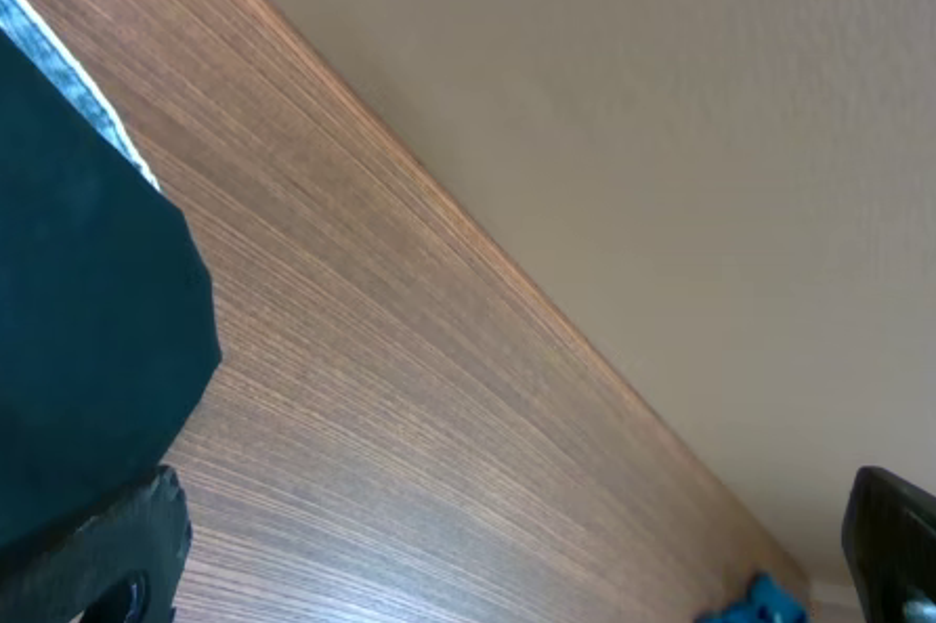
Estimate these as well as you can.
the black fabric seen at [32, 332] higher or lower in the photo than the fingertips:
Higher
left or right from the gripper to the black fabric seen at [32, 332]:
Left
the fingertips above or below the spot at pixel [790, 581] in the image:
Above
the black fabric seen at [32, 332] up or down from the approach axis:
Down
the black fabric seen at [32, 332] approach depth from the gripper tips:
8.4 cm
